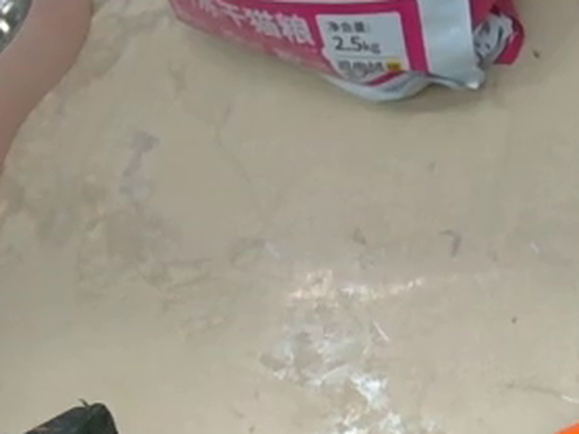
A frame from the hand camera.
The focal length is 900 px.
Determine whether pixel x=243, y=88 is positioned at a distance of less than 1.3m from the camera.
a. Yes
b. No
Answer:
a
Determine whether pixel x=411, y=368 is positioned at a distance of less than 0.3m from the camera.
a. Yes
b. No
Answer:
b
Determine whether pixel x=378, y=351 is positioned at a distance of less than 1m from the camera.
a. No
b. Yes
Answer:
b
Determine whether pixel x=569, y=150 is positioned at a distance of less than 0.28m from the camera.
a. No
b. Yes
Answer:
a
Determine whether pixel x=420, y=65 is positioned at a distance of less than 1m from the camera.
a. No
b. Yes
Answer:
b
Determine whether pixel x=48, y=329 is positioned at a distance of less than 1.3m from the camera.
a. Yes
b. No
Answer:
a
